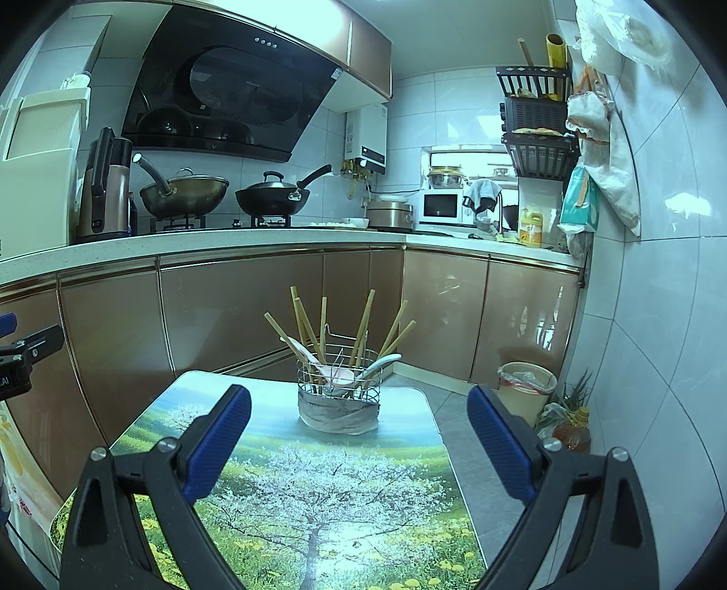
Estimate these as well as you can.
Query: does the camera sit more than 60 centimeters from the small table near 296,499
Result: nope
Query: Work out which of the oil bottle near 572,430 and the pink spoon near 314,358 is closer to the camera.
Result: the pink spoon
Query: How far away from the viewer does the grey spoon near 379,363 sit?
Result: 43.0 centimeters
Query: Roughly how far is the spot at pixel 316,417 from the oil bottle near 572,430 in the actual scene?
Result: 78.7 centimeters
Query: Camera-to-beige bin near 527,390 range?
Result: 90.9 centimeters
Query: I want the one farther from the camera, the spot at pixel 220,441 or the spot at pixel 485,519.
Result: the spot at pixel 485,519
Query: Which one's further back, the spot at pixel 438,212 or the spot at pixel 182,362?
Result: the spot at pixel 438,212
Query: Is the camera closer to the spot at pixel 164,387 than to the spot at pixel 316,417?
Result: nope
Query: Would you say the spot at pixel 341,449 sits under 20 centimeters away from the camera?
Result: nope
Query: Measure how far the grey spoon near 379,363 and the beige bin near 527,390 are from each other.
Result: 81.9 centimeters
